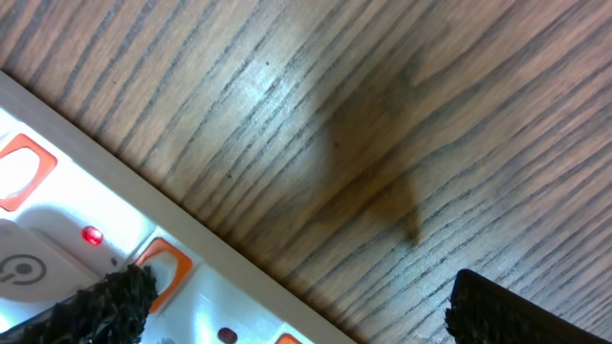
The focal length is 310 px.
What distance separates pixel [223, 81] from the camera? Roughly is fine.

About 11 cm

Does pixel [497, 64] sit beyond the 23 cm mark from the camera? Answer yes or no.

No

Please tell me the depth of pixel [283, 310] as seen from the camera. Roughly is fine.

About 11 cm

